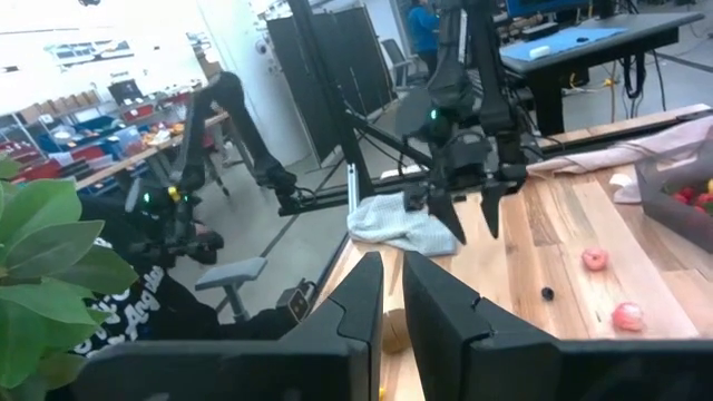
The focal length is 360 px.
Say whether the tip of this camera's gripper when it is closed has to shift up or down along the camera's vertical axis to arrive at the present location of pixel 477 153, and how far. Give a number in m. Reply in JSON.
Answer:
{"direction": "up", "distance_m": 0.088}

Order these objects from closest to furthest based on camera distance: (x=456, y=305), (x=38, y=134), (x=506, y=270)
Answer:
(x=456, y=305)
(x=506, y=270)
(x=38, y=134)

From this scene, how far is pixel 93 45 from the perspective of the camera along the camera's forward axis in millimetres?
3996

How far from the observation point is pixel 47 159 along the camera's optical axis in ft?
9.041

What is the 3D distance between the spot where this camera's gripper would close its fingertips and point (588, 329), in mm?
416

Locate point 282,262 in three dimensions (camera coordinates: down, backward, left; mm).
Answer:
(432, -2662, 554)

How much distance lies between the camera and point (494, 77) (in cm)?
71.0

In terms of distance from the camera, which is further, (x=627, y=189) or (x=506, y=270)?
(x=627, y=189)

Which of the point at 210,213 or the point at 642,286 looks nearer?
the point at 642,286

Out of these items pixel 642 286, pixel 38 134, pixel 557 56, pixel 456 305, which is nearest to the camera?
pixel 456 305

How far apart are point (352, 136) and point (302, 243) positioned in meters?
2.054

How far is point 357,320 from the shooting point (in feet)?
0.213

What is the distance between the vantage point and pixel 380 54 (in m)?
5.007

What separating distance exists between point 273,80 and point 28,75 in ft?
8.009

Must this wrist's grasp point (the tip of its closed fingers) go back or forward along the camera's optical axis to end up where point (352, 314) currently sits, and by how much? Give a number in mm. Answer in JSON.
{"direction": "back", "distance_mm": 43}

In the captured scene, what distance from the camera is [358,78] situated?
15.943ft

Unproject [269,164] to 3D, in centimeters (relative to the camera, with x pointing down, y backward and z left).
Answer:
(-10.6, -98.2, 24.1)

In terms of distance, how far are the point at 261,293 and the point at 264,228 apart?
1047mm

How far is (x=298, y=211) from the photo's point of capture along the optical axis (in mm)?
1038

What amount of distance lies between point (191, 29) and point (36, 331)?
16.896 ft

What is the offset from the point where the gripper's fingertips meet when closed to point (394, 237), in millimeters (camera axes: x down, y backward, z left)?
(49, -609, -63)

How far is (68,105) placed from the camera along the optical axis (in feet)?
12.252

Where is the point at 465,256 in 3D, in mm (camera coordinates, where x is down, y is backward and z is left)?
(89, -607, -179)

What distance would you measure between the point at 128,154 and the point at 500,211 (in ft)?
10.642

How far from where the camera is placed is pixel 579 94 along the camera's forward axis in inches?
132.21

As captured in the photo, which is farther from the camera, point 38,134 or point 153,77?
point 153,77

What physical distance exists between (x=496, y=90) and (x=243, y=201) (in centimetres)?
391.9
